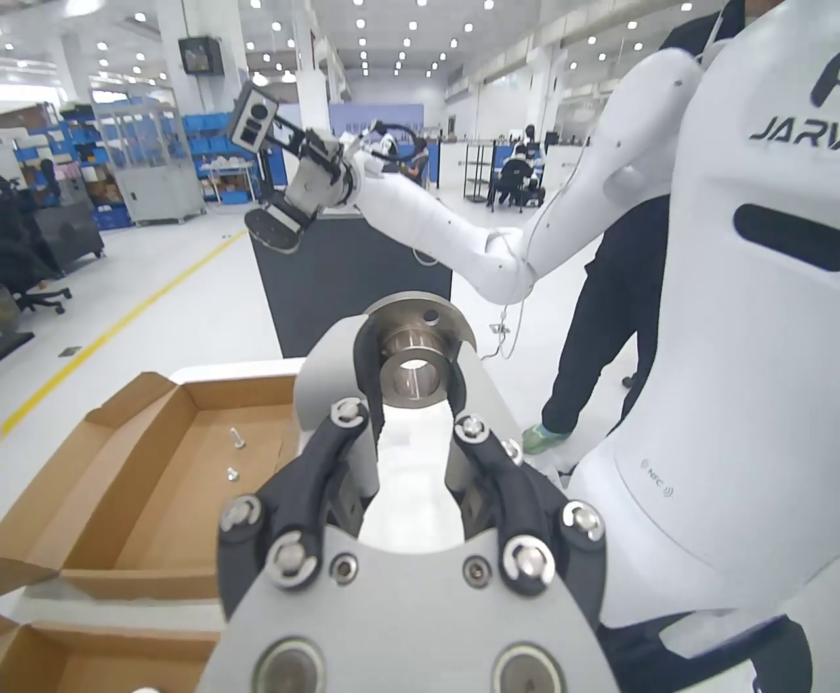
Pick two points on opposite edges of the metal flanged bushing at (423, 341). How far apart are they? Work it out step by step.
Actual size ≈ 5.0 cm
Edge pixels: (413, 291), (436, 403)
Size in the image = sqrt((436 - 413)^2 + (403 - 291)^2) = 114 px
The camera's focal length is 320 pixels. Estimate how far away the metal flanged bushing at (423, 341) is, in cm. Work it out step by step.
Distance from the camera = focal length * actual size / size in the image = 320 * 5.0 / 114 = 14.0 cm
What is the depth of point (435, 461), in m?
0.485
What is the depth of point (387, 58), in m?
5.910
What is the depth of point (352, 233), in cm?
110.2
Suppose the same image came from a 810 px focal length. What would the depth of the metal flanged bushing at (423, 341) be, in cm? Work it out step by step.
Distance from the camera = focal length * actual size / size in the image = 810 * 5.0 / 114 = 35.5 cm
